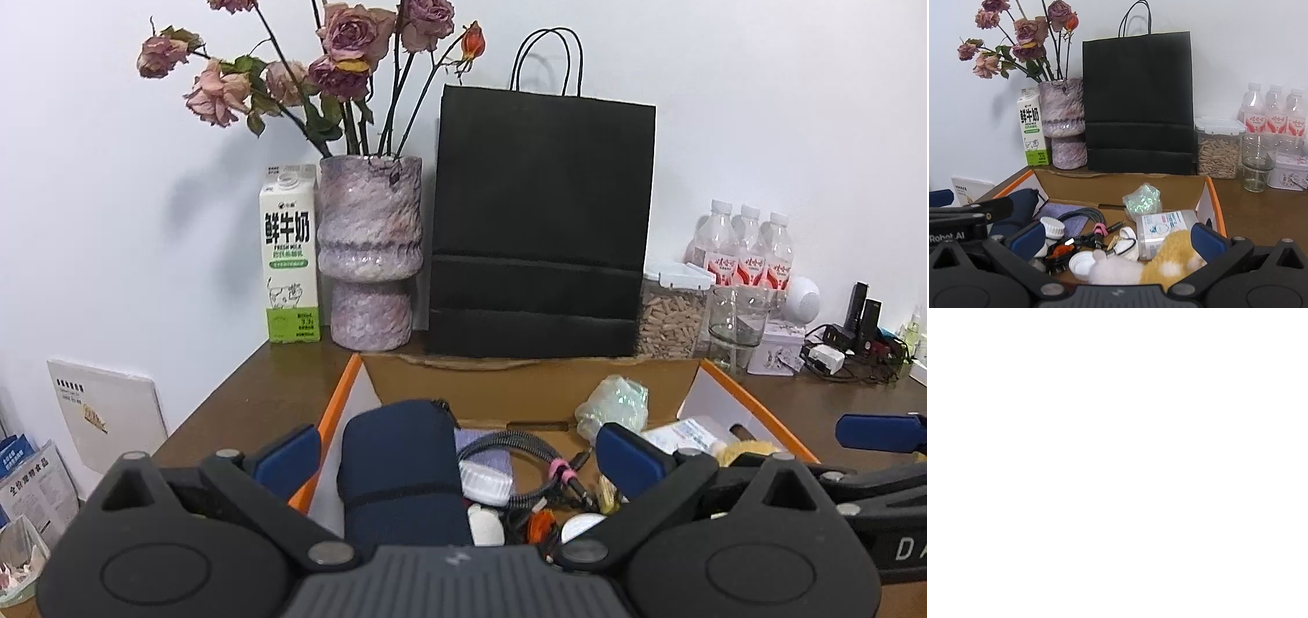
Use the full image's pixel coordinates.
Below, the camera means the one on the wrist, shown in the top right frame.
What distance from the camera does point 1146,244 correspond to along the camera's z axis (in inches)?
10.05

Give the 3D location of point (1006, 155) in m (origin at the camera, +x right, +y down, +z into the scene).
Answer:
(-0.456, 0.002, 0.829)

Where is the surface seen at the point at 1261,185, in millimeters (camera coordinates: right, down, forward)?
(311, 63, 412)

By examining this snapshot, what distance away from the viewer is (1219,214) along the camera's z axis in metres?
0.24

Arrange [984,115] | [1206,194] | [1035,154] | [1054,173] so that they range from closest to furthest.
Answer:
[1206,194]
[1054,173]
[1035,154]
[984,115]

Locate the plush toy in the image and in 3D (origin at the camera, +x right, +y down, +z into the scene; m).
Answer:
(1166,258), at (0.048, 0.103, 0.202)

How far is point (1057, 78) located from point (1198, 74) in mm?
355

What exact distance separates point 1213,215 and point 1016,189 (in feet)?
1.06

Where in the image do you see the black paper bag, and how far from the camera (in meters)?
(1138, 98), 0.485 meters

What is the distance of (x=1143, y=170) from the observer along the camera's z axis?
20.75 inches

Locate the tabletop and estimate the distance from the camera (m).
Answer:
(1283, 219), 0.311 m

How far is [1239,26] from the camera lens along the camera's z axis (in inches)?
17.28

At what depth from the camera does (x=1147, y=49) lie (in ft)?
1.45

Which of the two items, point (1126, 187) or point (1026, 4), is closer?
point (1126, 187)

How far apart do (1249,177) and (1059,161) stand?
48.8 centimetres

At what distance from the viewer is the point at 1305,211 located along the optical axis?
0.32 metres

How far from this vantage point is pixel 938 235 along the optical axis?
89mm

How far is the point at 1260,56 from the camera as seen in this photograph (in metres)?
0.45

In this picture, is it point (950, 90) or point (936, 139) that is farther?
point (936, 139)

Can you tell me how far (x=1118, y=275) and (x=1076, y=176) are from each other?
23.4cm
